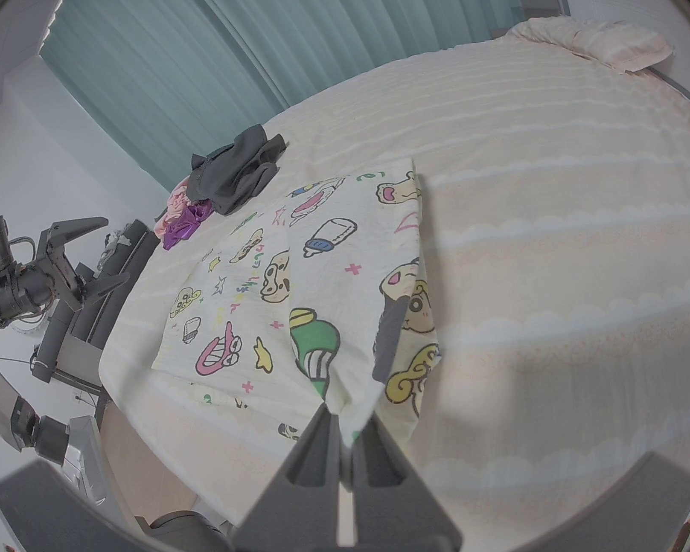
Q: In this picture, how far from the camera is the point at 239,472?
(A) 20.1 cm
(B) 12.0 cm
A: B
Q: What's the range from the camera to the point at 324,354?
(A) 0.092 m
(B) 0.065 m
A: A
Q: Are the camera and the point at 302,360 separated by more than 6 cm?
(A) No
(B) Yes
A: B
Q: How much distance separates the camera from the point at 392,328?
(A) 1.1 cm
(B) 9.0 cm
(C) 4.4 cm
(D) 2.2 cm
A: B
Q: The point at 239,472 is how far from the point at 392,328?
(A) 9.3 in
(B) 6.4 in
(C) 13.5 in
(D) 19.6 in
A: B
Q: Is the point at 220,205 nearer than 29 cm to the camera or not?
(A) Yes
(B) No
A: B
